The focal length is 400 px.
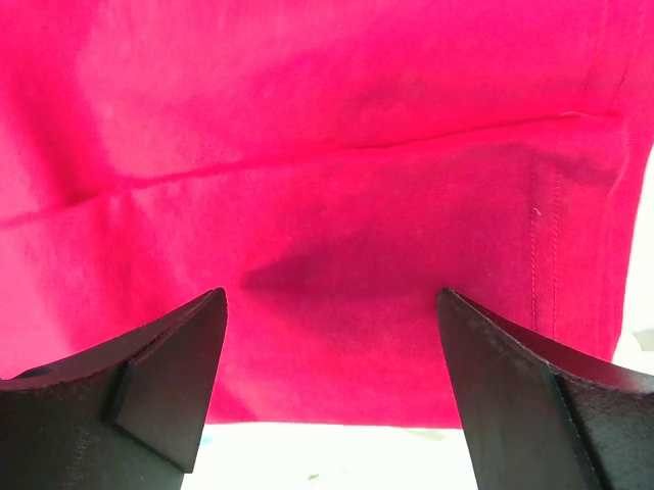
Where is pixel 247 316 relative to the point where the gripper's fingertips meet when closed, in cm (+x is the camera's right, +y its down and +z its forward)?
(-3.4, 0.9, 1.4)

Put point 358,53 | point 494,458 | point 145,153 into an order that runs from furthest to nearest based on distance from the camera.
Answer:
point 145,153 → point 358,53 → point 494,458

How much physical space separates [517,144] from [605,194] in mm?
32

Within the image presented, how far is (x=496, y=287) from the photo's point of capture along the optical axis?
14.1 centimetres

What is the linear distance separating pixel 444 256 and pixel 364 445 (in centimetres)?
10.9

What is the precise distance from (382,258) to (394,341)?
0.115ft

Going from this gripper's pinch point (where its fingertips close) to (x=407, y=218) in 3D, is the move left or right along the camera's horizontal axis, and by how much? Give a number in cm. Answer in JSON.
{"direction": "right", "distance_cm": 2.6}

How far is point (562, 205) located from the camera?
0.417 ft

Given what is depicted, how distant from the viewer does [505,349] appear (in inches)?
3.62

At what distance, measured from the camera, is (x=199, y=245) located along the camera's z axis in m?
0.16

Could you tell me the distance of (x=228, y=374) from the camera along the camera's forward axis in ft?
0.58

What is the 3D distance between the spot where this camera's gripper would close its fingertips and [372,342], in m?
0.03

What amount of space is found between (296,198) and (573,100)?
0.298 ft

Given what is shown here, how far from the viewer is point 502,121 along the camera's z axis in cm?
12.2

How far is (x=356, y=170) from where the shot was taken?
0.442ft

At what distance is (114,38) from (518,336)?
0.15 metres

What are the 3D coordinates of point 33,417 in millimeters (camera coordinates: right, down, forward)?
(-41, 23, 54)

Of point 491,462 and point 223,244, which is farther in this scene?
point 223,244

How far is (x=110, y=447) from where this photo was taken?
0.07 m

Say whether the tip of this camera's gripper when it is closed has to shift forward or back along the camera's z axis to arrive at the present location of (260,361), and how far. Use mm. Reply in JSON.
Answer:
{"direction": "forward", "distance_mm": 22}

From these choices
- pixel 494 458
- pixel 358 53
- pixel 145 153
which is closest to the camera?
pixel 494 458

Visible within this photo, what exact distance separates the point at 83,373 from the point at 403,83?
4.36 inches

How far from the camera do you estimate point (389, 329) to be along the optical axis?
0.15 meters

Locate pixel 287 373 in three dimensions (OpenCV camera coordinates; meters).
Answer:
(-0.020, 0.052, 0.171)

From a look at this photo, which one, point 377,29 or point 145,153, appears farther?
point 145,153

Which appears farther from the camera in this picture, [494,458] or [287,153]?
[287,153]

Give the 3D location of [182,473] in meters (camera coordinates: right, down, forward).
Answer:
(-0.041, 0.060, 0.107)
